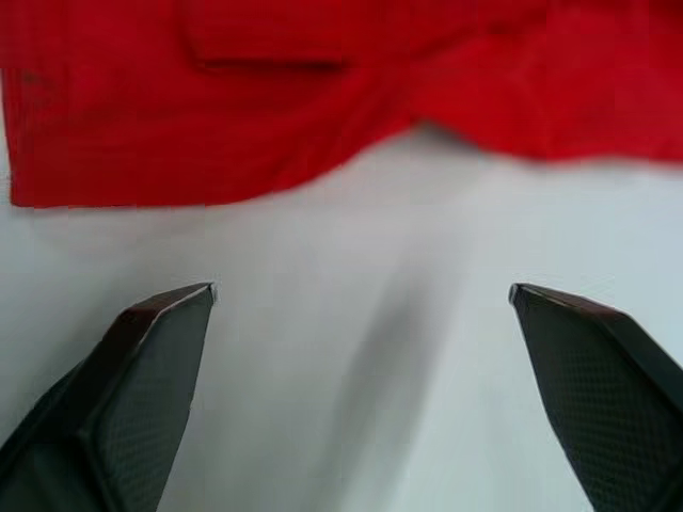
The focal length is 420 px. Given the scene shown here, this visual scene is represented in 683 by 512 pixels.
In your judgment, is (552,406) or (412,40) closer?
(552,406)

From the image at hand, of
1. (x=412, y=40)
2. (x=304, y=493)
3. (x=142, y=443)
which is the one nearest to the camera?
(x=142, y=443)

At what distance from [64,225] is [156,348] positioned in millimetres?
67

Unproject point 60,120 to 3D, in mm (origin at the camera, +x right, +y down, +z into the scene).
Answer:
(-79, -36, 118)

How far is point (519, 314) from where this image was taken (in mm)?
101

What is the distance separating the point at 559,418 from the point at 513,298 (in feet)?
0.100

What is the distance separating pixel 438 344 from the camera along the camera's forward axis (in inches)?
5.08

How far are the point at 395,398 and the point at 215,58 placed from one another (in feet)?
0.388

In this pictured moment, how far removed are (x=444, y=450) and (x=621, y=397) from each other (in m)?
0.065

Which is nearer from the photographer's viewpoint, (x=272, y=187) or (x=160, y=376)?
(x=160, y=376)

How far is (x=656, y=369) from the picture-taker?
6.1cm

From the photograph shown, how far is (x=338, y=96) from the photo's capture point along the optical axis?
143 mm

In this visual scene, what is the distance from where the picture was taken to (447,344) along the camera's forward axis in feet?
0.426

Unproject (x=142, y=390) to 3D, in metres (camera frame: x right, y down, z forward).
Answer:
(-0.030, 0.021, 0.064)

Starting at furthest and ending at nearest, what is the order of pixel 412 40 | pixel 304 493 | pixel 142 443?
pixel 412 40 > pixel 304 493 > pixel 142 443

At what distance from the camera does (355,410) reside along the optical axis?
0.117 meters

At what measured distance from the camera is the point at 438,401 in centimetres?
12.3

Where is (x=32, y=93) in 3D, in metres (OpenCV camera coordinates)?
(-0.087, -0.044, 0.119)

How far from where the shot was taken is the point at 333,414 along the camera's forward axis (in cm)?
11.5

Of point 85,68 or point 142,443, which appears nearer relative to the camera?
point 142,443

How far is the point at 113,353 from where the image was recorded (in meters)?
0.064

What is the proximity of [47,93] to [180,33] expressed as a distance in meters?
0.043
